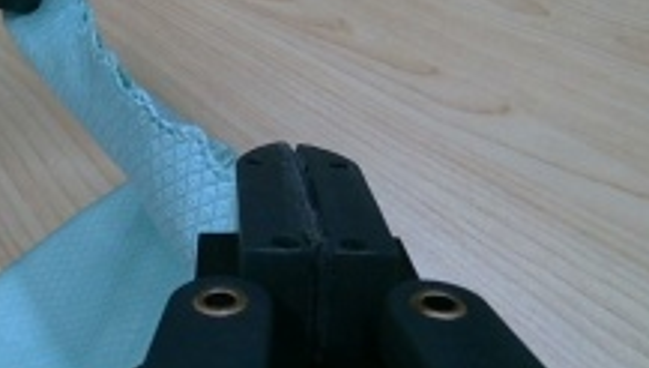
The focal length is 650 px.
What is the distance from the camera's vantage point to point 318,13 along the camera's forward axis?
300mm

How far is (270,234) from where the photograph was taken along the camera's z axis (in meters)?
0.080

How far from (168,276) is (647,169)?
6.45 inches

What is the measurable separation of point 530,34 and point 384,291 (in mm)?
229

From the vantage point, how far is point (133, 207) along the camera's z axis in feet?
0.757

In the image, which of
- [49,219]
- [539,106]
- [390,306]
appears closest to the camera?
[390,306]

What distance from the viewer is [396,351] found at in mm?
69

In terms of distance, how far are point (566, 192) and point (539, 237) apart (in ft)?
0.069

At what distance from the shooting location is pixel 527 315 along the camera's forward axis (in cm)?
19.9

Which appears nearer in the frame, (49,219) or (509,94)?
(49,219)

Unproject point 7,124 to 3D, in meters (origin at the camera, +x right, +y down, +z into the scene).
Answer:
(-0.138, -0.026, 0.268)

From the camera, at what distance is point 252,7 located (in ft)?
1.007

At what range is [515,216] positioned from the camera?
22.2 cm

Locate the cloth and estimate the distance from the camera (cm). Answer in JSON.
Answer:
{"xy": [100, 270], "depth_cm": 21.5}

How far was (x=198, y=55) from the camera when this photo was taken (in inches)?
11.32

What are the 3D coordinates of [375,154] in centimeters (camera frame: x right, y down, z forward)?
(1.8, -1.1, 24.3)

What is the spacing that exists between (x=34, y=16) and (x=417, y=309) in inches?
5.33

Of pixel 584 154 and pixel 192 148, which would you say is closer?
pixel 192 148
